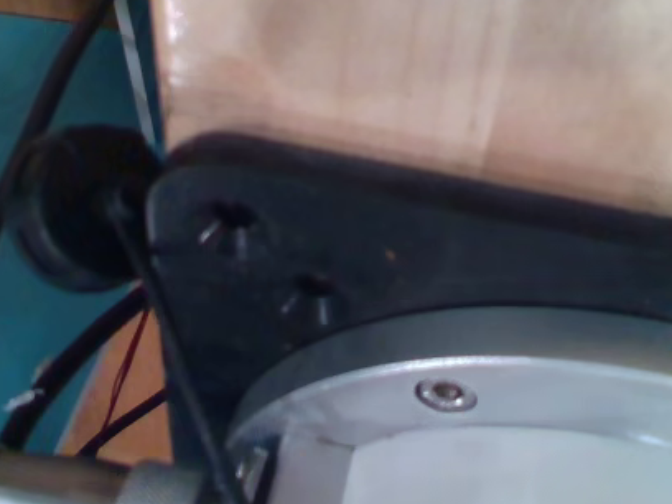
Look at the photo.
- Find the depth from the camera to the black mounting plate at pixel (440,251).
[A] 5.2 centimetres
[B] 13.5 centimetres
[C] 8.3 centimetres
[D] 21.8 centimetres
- B
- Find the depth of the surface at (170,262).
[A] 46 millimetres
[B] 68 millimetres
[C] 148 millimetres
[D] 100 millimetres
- C
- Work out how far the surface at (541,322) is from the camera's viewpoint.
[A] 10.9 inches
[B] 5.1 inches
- B
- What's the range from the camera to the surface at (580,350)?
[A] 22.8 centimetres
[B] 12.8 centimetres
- B
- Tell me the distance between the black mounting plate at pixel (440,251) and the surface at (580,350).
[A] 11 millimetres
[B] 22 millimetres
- B
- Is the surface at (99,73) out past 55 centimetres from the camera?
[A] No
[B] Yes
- B
